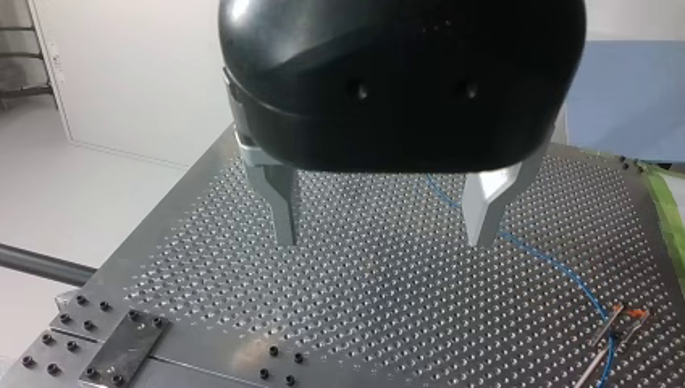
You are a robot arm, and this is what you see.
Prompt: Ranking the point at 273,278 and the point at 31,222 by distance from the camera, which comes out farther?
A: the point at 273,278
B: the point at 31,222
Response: B

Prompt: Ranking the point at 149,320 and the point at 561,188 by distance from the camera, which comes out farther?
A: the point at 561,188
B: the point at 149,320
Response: A

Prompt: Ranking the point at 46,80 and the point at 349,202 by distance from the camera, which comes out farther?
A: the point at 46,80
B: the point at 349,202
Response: A

